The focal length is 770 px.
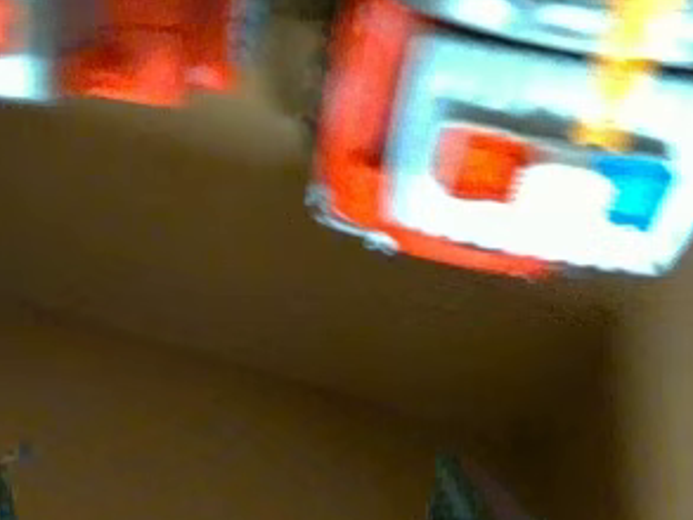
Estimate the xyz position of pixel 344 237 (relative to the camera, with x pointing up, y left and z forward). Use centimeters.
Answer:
(0.5, 0.1, 18.6)

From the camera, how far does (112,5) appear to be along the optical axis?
0.10 meters

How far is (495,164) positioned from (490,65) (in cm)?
1.3

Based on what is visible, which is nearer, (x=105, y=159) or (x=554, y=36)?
(x=554, y=36)

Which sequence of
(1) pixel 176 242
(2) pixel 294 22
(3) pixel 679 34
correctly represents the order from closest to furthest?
(3) pixel 679 34
(2) pixel 294 22
(1) pixel 176 242

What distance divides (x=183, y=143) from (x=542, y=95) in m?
0.10

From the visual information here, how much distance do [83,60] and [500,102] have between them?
55 mm

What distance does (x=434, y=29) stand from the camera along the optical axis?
100mm

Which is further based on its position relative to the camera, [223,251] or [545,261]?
[223,251]

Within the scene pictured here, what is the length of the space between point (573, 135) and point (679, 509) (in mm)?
74

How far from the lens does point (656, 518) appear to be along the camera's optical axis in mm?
146

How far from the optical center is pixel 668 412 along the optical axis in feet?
0.51

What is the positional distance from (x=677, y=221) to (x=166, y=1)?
74mm

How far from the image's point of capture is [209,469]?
161mm

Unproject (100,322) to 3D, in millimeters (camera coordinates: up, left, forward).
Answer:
(-16, 63, 192)

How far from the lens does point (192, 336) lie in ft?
0.65

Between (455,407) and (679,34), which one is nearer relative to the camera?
(679,34)

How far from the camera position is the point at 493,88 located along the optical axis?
3.94 inches

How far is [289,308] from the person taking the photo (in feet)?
0.64

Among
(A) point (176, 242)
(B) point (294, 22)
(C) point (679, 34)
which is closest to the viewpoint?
(C) point (679, 34)

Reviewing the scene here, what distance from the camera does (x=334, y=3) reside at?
6.28 inches

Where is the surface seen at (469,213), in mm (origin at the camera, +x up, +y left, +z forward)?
(6, -16, 106)

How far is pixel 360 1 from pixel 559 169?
0.133 feet
